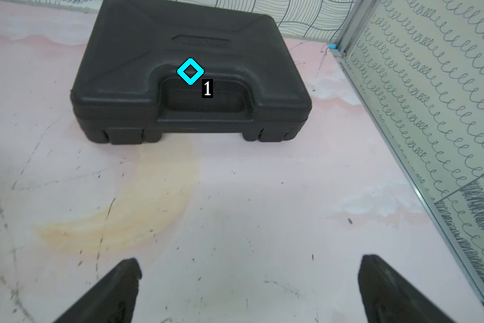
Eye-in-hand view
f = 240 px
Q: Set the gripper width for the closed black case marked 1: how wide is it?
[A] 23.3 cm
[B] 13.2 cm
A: A
